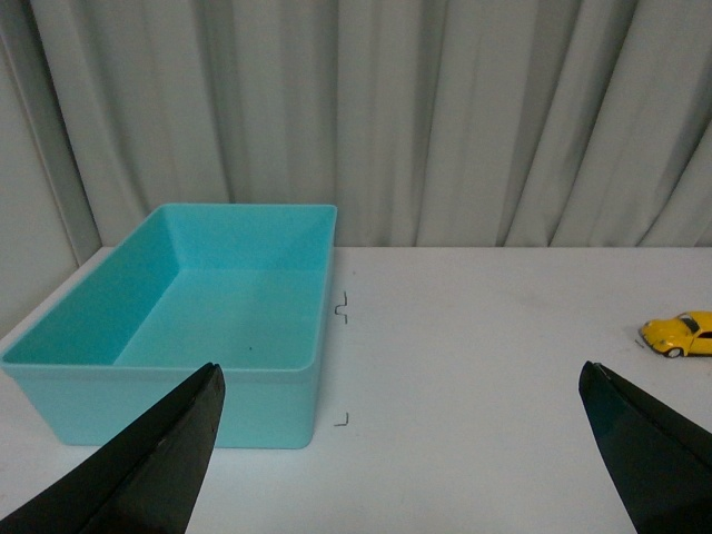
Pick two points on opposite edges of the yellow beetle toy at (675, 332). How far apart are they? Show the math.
Actual size: about 4.2 cm
Edges: (675, 317), (676, 356)
Size in pixels = sqrt((676 - 675)^2 + (356 - 317)^2) = 39 px
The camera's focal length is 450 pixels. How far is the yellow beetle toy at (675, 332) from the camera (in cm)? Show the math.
Depth = focal length * actual size / size in pixels = 450 * 4.2 / 39 = 48.5 cm
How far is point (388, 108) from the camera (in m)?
0.55
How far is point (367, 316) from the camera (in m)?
0.54
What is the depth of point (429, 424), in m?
0.41
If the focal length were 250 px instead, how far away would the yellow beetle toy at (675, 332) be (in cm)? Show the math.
Depth = focal length * actual size / size in pixels = 250 * 4.2 / 39 = 26.9 cm
